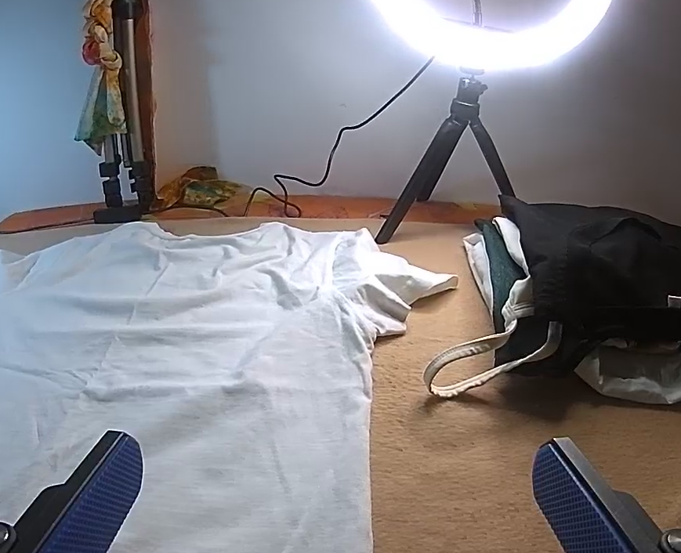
1. For this image, determine the depth of the spot at (425, 70). Answer in mm. A rough figure will do.
Roughly 534 millimeters from the viewpoint.
2. Between the spot at (81, 59) and the spot at (435, 322), which is further from where the shot was taken?
It's the spot at (81, 59).
3. So how far away from us is the spot at (535, 233) in this picture, in mm? A rough figure will do.
Maybe 333 millimeters.
4. What's the camera's distance to the spot at (467, 56), in mm? A rough figure will do.
About 431 millimeters.
5. Guess how far the spot at (204, 8) is from the lens. Answer in mm. A rough figure will do.
Depth: 513 millimeters.
6. What's the z-distance of the spot at (679, 180) from the camera, in mm? A rough figure will do.
It's about 548 millimeters away.
